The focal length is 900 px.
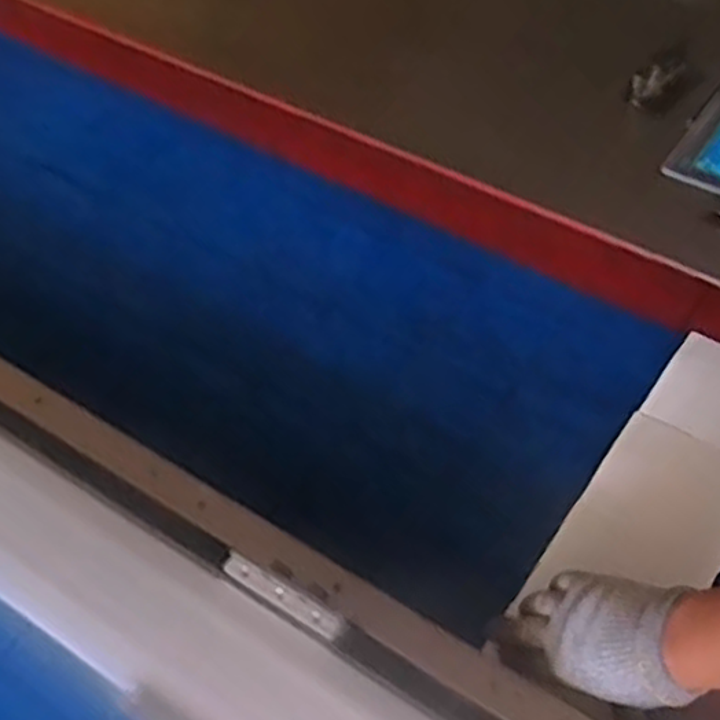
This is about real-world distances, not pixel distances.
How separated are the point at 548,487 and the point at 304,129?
0.506m

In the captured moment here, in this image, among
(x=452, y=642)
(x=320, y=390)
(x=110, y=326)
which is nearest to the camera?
(x=452, y=642)

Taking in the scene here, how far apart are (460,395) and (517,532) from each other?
12.9cm

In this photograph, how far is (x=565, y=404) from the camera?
748 millimetres

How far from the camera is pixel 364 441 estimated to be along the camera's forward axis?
0.772m

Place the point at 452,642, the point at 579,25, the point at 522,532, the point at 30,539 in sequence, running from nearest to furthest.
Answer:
the point at 452,642, the point at 30,539, the point at 522,532, the point at 579,25

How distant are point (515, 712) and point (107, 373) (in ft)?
1.660

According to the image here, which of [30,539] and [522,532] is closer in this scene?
[30,539]

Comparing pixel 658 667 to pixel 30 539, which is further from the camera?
pixel 30 539

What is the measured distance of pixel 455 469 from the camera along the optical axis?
0.742 m

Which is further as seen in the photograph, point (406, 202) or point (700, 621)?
point (406, 202)

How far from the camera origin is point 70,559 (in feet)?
2.101

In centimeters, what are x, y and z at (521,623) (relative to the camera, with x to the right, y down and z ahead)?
(11.2, 18.3, 60.2)

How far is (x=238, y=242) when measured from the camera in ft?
3.065

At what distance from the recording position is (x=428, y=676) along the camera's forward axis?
1.806 ft

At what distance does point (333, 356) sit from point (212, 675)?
0.333 meters

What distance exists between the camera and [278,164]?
1.002 m

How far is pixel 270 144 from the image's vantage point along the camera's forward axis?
1020 mm

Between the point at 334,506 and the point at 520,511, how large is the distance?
0.155 meters

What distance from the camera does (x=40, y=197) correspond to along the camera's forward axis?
1.047m

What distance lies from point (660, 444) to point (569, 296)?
180 mm

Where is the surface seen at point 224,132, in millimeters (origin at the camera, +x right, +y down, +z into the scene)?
(-141, -248, 1047)

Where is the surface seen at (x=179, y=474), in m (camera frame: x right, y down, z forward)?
(-0.126, 0.084, 0.675)
